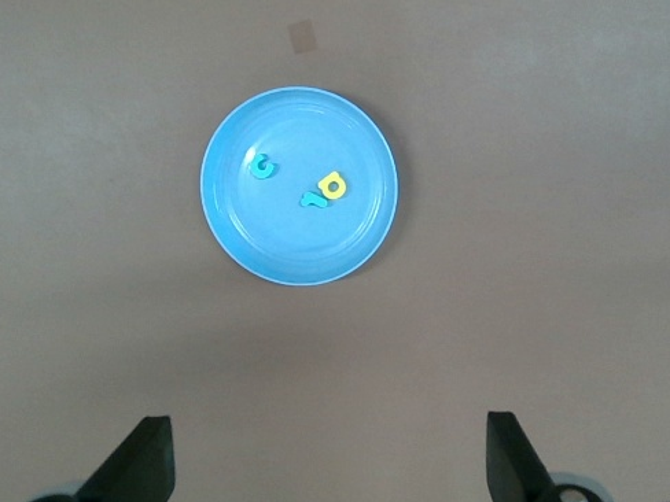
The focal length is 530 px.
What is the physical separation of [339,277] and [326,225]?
56 mm

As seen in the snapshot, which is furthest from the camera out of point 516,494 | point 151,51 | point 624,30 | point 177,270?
point 177,270

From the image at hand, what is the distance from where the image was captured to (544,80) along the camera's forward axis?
19.79 inches

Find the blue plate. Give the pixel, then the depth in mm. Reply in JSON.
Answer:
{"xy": [268, 239], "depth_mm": 559}

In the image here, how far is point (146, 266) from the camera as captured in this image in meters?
0.587

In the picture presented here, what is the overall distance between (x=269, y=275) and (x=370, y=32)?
0.263m

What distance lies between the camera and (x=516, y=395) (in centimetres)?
57.0

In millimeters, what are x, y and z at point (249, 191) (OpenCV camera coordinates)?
(-88, -62, 552)

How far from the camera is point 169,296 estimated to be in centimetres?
59.1

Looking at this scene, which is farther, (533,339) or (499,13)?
(533,339)

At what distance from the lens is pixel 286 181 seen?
54.6 cm

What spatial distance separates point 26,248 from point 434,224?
0.443m

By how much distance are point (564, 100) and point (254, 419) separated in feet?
1.551

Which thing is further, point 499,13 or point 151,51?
point 151,51

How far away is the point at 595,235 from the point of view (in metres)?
0.527

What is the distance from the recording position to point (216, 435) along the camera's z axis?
619mm

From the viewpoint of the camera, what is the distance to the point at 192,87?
0.543 metres

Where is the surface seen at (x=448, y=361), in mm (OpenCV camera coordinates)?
(122, 118, 571)
